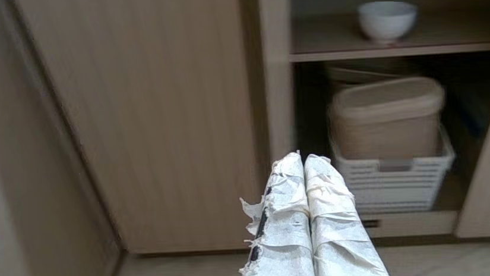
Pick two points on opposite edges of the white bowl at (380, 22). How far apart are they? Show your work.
Real span ≈ 10.9 cm
Endpoints: (359, 22), (414, 22)
Span in the image = 414 - 359 = 55 px
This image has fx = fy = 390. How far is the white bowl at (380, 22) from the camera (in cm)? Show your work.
Distance from the camera = focal length * real span / span in the image = 390 * 10.9 / 55 = 77.3 cm
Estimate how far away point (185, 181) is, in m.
0.867
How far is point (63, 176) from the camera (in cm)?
81.7
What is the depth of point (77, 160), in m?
0.851
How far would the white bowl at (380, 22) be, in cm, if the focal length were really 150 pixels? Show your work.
Distance from the camera = focal length * real span / span in the image = 150 * 10.9 / 55 = 29.7 cm
